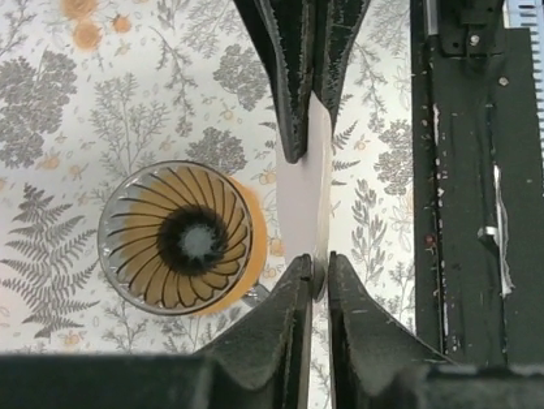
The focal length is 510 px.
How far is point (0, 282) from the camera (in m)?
0.510
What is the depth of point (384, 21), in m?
0.557
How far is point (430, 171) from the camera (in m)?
0.540
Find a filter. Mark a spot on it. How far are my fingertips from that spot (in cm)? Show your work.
Where the fingertips would meet: at (318, 267), depth ≈ 14.9 cm
Filter: at (180, 231), depth ≈ 42.4 cm
Ahead = object depth − fingertip depth = 42.4 − 14.9 = 27.5 cm
Right of the fingertips ≈ -11.9 cm
Down from the fingertips ≈ 0.7 cm
Straight-line distance = √(ahead² + right² + down²) = √(27.5² + (-11.9)² + 0.7²) = 30.0 cm
